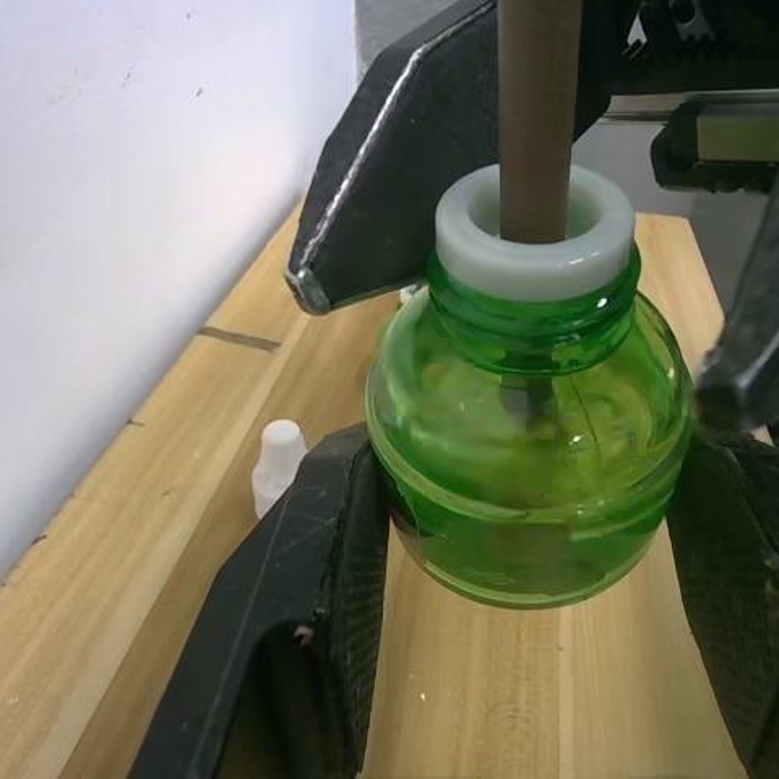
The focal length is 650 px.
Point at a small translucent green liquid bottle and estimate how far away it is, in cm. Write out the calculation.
Location: (521, 471)
Endpoints: (458, 181), (590, 595)
Apparent size = √((590 − 458)² + (595 − 181)²) = 435 px
Physical size ≈ 5.1 cm
Distance = focal length × physical size / apparent size = 650 × 5.1 / 435 = 7.6 cm
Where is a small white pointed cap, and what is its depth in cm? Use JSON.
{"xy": [281, 461], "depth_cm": 22.7}
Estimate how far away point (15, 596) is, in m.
0.208
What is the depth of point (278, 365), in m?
0.314
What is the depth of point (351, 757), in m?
0.066
